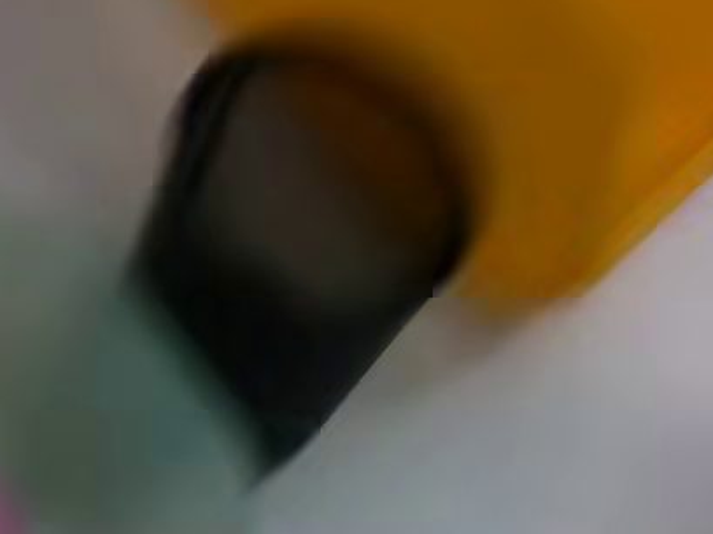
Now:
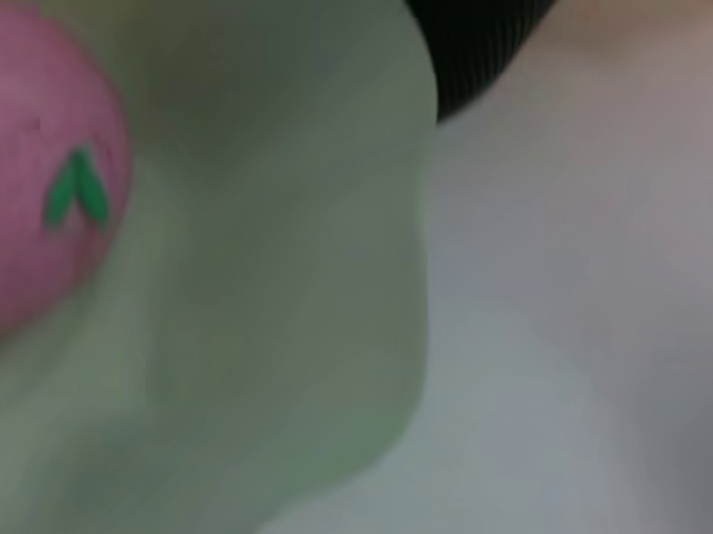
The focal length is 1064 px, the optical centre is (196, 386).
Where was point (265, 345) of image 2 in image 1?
out of view
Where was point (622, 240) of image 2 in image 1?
[507, 478]
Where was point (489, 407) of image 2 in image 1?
out of view
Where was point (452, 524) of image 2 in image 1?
out of view
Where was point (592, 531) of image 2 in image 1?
out of view
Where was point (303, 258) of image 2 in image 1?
out of view
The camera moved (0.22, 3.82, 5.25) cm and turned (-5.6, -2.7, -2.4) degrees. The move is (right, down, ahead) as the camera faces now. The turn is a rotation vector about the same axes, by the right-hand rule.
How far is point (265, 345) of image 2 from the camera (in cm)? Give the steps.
Same point in image 1: out of view, so can't triangulate
Depth by eye ≈ 22.0 cm
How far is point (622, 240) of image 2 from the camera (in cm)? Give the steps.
Same point in image 1: (507, 478)
Lens distortion: small
With the camera's turn undone = (507, 478) rotated by (5.6, 2.7, 2.4) degrees = (559, 389)
Parallax in y = 389 − 240 = 149 px
Pixels from centre = 389 − 386 = 3 px
Depth = (focal length × move down − pixels from centre × move ahead) ÷ parallax = (1064 × 3.82 − 3 × 5.25) ÷ 149 = (4064.48 − 15.75) ÷ 149 = 4048.73 ÷ 149 = 27.2 cm
